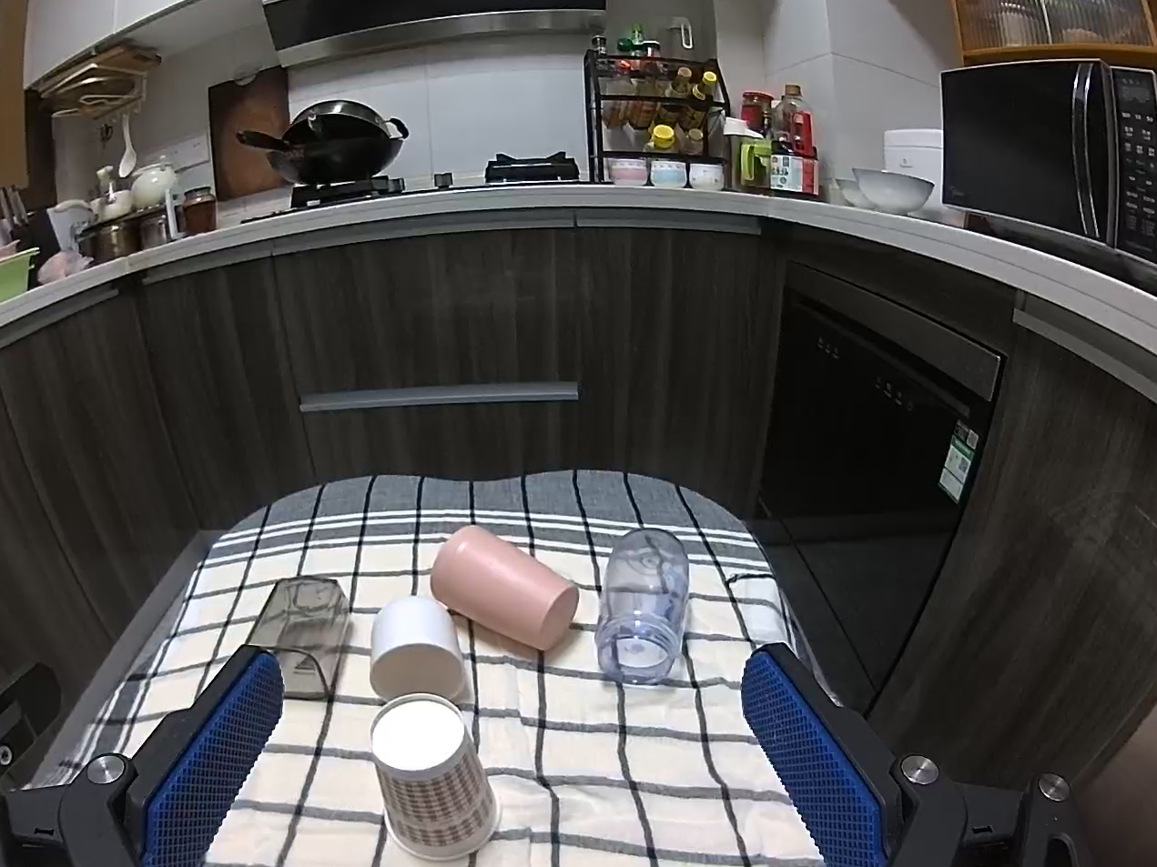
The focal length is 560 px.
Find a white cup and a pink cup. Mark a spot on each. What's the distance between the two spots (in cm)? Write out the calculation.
White cup: pixel (414, 638), depth ≈ 36.9 cm
Pink cup: pixel (485, 577), depth ≈ 43.8 cm
Offset in the image plane ≈ 5.6 cm
Depth offset = 43.8 - 36.9 = 6.9 cm
Distance = √(offset in the image plane² + depth offset²) = √(5.6² + 6.9²) = 8.9 cm
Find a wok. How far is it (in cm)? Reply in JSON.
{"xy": [339, 141], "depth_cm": 100.9}
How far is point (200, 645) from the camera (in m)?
0.447
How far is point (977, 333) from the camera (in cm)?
42.8
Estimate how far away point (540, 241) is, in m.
0.966
